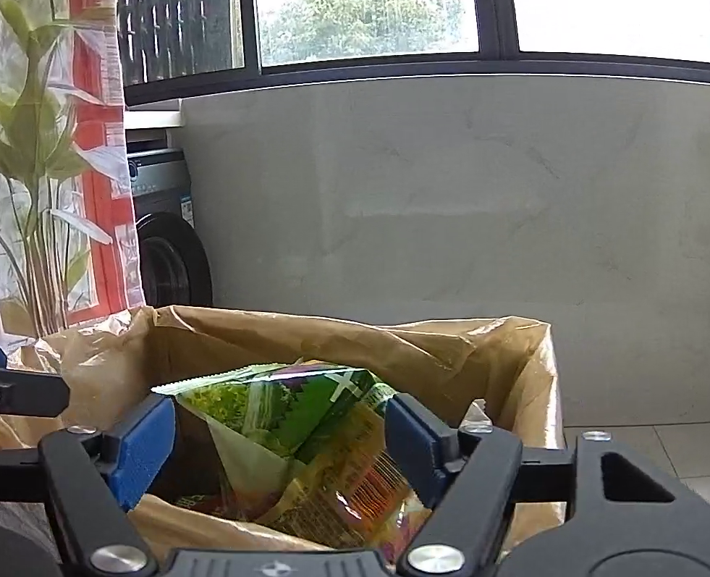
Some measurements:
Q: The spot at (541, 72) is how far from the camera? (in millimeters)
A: Depth: 1318 mm.
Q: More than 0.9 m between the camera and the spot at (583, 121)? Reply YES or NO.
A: YES
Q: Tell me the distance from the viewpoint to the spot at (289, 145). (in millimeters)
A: The camera is 1439 mm from the spot at (289, 145).
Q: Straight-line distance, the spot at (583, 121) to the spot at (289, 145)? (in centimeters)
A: It comes to 79.4 cm.
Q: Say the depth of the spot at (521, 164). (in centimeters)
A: The spot at (521, 164) sits about 132.7 cm away.
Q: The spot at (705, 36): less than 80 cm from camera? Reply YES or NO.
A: NO
